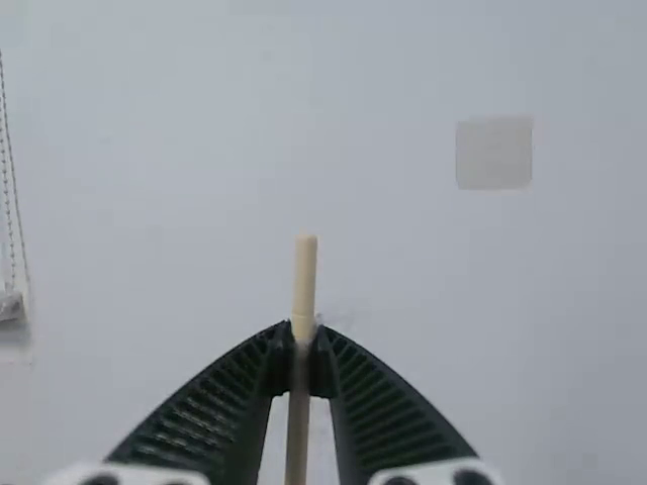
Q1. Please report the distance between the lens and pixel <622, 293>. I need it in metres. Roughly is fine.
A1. approx. 0.33 m

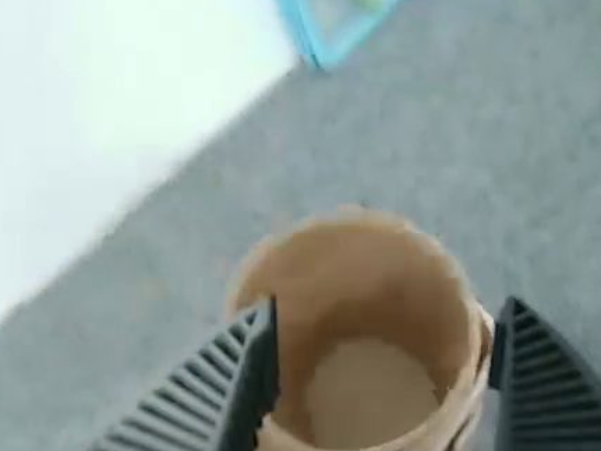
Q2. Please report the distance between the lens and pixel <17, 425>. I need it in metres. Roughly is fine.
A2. approx. 0.33 m

